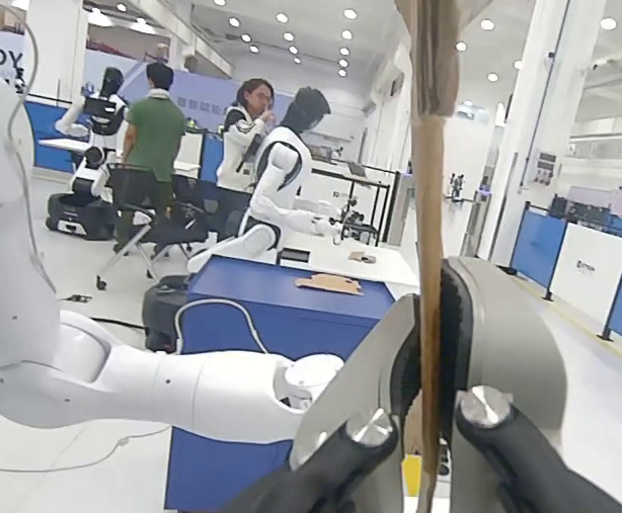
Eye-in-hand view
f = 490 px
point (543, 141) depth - 4.587 meters
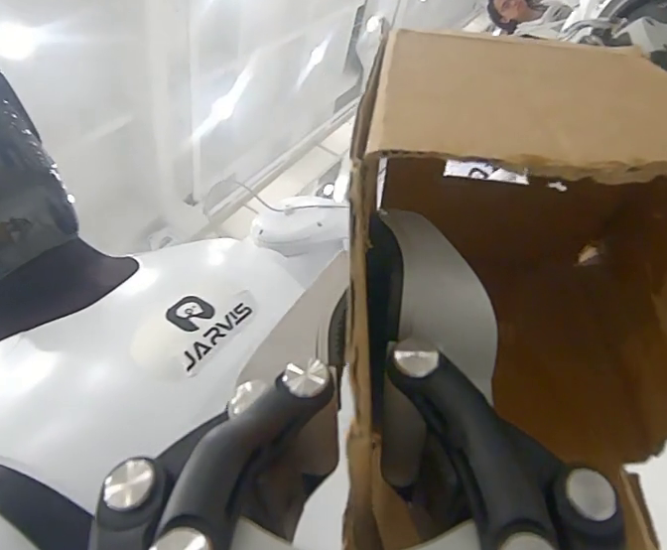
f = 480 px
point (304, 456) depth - 0.085 meters
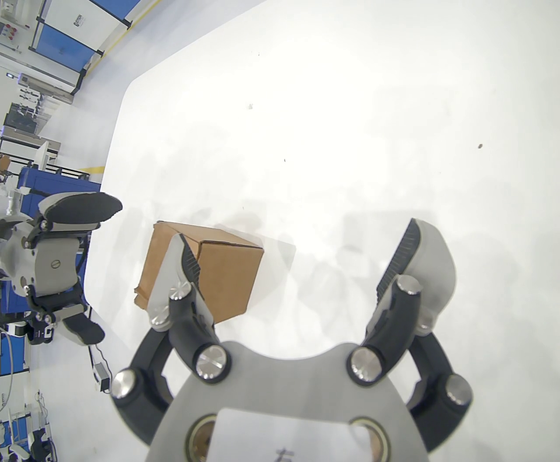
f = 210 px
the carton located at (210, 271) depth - 0.174 meters
